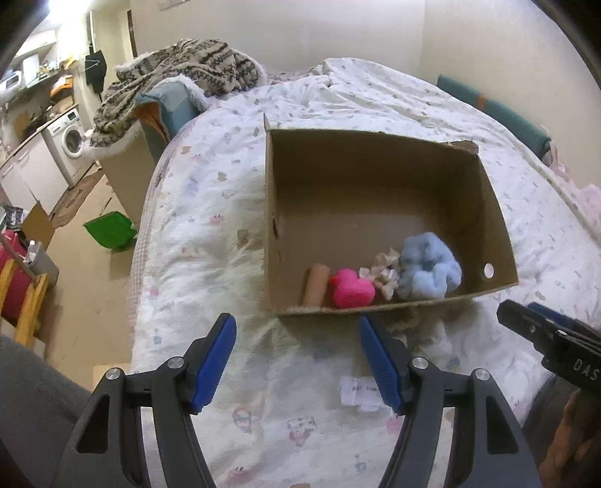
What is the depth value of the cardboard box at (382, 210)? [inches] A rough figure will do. 12in
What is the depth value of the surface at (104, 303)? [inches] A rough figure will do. 31in
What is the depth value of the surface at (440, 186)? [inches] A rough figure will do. 12in
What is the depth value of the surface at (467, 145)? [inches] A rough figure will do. 10in
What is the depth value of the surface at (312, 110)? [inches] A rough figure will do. 29in
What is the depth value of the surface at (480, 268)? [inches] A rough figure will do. 10in
